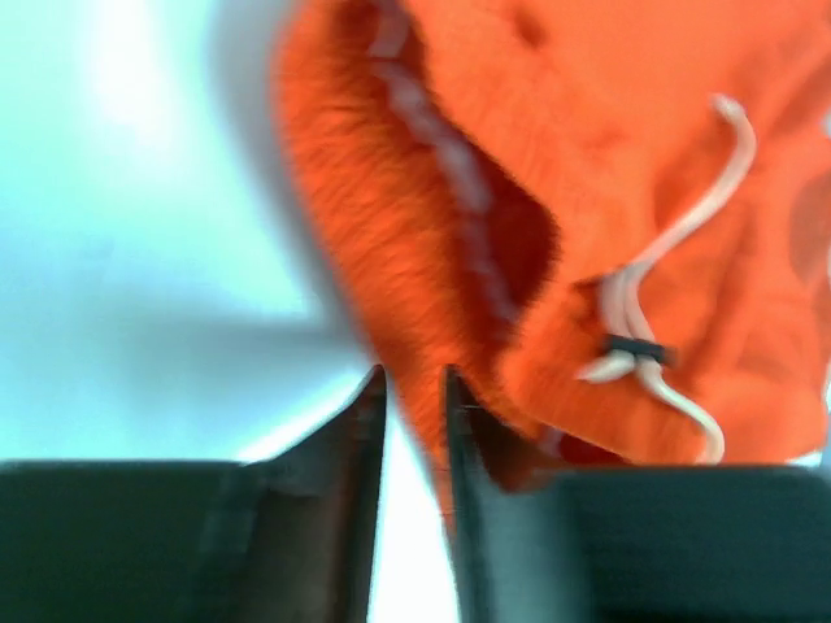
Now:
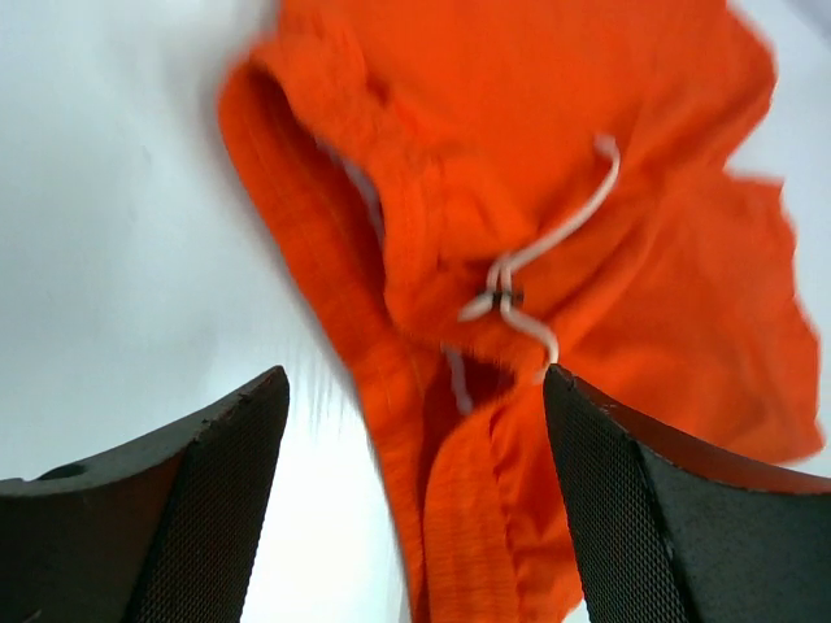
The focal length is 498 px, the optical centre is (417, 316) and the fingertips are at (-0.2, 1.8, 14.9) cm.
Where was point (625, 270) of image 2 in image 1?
[744, 280]
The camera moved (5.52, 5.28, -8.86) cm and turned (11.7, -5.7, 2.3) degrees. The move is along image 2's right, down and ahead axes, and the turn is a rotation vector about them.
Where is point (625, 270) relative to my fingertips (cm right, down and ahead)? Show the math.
Match in image 1: (744, 280)
Lens distortion: small
Corrected for the turn = (744, 280) rotated by (-11.7, 5.7, -2.3) degrees = (822, 368)
Parallax in x = 822 - 625 = 197 px
Pixels from centre = 822 - 417 = 405 px
Depth = (focal length * move right - pixels from centre * move ahead) / parallax = (498 * 5.52 - 405 * (-8.86)) / 197 = (2748.96 - (-3588.3)) / 197 = 6337.26 / 197 = 32.2 cm
Right of the camera: about 13.6 cm
Down from the camera: about -3.0 cm
From the fingertips = (right, down, depth) - fingertips = (13.6, -3.0, 32.2) - (-0.2, 1.8, 14.9) = (13.8, -4.8, 17.3) cm
Would the fingertips close on that exact spot? no
